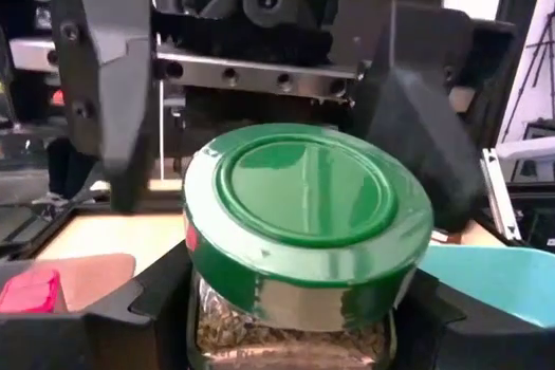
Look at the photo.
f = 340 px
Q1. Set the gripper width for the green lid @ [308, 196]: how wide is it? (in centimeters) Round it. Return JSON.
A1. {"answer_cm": 4}

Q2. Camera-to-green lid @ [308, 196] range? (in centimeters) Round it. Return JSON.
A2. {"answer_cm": 7}

